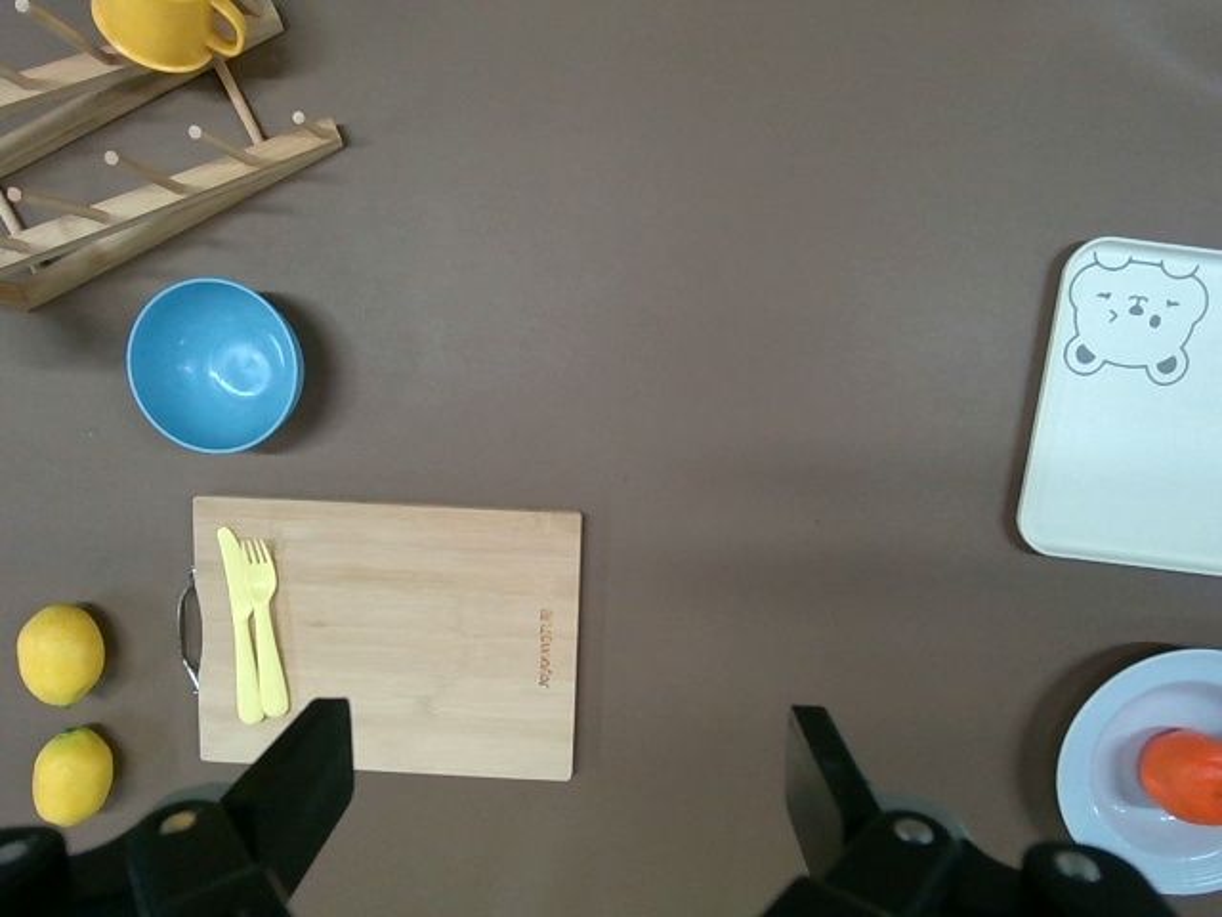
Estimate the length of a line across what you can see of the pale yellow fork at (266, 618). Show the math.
Real span ≈ 15.5 cm
Edges: (257, 538), (277, 715)
Apparent span = √((277 - 257)² + (715 - 538)²) = 178 px
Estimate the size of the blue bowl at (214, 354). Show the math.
Real span ≈ 13.4 cm
Edges: (153, 425), (272, 306)
Apparent span = √((272 - 153)² + (425 - 306)²) = 168 px
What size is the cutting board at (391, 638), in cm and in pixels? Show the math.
Real span ≈ 32.3 cm
Edges: (203, 630), (575, 646)
Apparent span = √((575 - 203)² + (646 - 630)²) = 372 px
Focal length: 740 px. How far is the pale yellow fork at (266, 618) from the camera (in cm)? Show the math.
Distance from the camera = focal length · real span / apparent span = 740 · 15.5 / 178 = 64.4 cm
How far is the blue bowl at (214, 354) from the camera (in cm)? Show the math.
Distance from the camera = focal length · real span / apparent span = 740 · 13.4 / 168 = 59.0 cm
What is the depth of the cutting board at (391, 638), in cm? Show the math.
Distance from the camera = focal length · real span / apparent span = 740 · 32.3 / 372 = 64.3 cm
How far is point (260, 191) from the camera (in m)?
0.605
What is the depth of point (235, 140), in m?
0.601
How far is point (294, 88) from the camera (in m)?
0.596
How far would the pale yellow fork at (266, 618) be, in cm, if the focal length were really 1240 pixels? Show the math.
Distance from the camera = focal length · real span / apparent span = 1240 · 15.5 / 178 = 108.0 cm
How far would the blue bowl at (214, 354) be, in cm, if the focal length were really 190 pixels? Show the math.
Distance from the camera = focal length · real span / apparent span = 190 · 13.4 / 168 = 15.2 cm
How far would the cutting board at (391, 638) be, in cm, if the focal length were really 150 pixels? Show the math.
Distance from the camera = focal length · real span / apparent span = 150 · 32.3 / 372 = 13.0 cm
